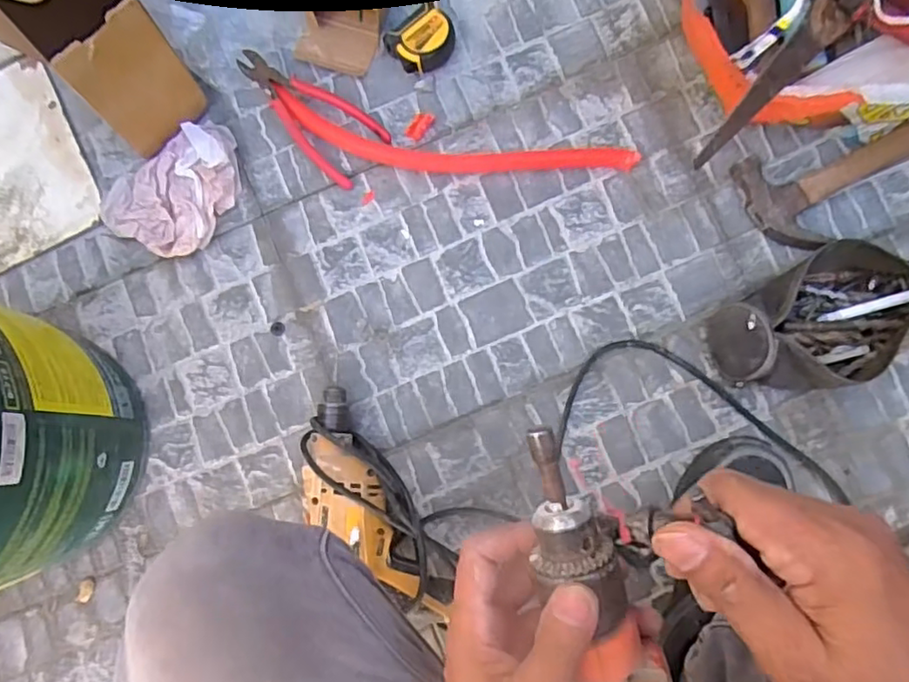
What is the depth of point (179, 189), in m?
0.678
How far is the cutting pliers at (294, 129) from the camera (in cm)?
70.0
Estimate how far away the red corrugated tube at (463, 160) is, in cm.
69.0
